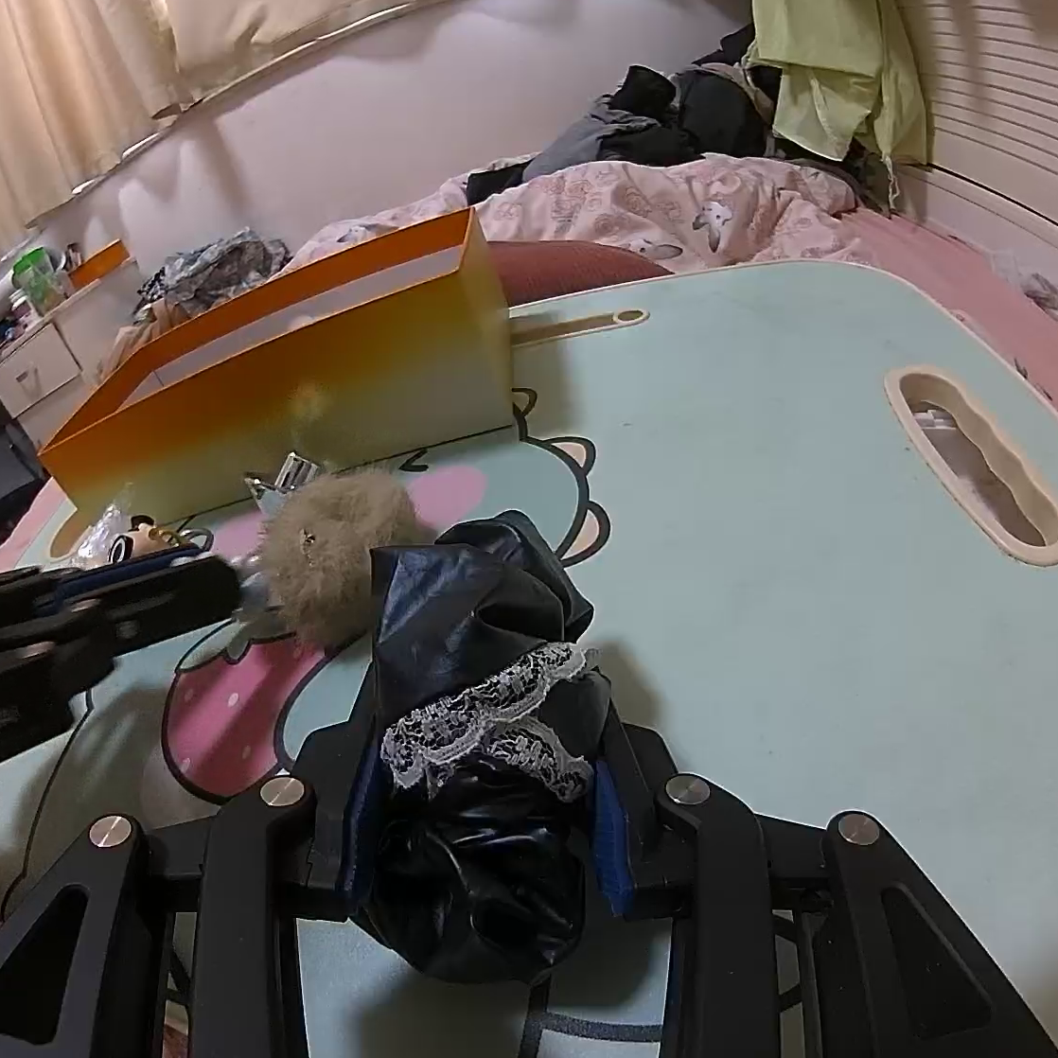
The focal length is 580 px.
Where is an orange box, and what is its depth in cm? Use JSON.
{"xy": [374, 353], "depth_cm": 20.2}
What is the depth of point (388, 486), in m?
0.173
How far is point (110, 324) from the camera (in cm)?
128.0
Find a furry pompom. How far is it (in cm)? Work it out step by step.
Position in the image: (326, 528)
Edge pixels: (272, 594), (415, 511)
Size in the image = sqrt((415 - 272)^2 + (594 - 511)^2) = 165 px
Actual size ≈ 4.8 cm
Distance from the camera = focal length * actual size / size in the image = 580 * 4.8 / 165 = 16.9 cm
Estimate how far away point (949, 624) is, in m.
0.105
